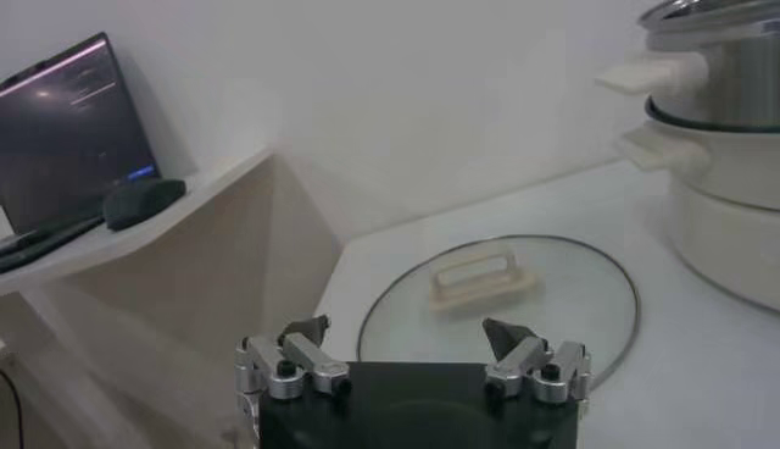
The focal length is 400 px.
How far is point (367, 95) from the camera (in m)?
0.617
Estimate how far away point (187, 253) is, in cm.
77.7
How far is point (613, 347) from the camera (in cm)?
31.9
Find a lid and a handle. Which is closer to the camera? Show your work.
Lid: at (540, 282), depth: about 42.2 cm
Handle: at (664, 72), depth: about 26.6 cm
Depths: 26.6 < 42.2
Closer: handle
